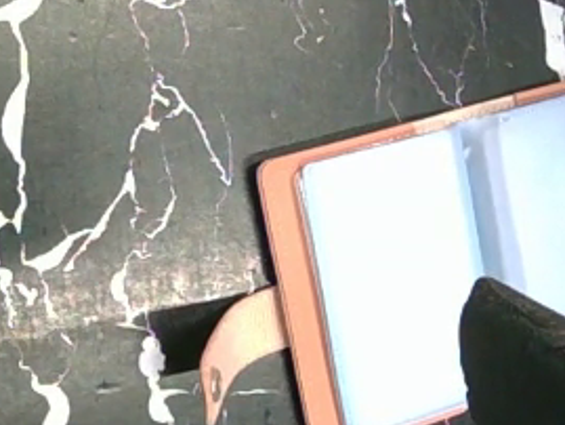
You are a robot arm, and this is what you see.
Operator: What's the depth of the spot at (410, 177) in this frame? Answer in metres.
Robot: 0.307m
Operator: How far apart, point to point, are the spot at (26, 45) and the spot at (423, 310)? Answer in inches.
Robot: 6.2in
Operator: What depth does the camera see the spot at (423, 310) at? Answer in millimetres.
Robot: 315mm
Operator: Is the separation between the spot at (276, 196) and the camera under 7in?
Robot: no
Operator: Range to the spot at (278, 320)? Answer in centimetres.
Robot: 30.1cm
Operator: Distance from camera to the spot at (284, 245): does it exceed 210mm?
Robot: yes
